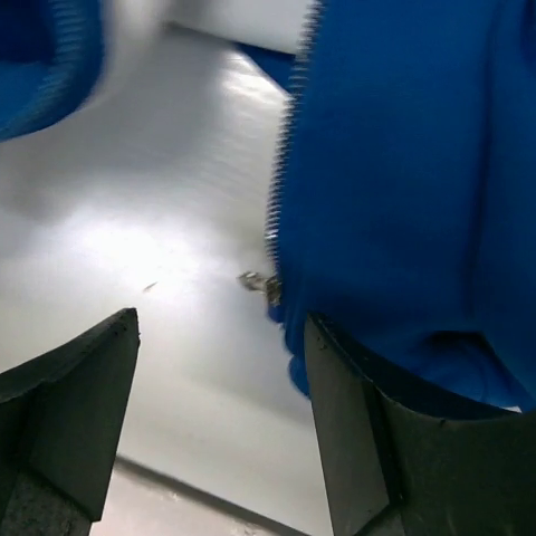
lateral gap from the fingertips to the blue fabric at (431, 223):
Right 0.08 m.
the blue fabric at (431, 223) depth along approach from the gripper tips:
0.03 m.
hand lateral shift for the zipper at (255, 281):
Right 0.02 m.
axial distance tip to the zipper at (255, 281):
0.05 m.
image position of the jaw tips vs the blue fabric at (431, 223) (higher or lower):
Lower.
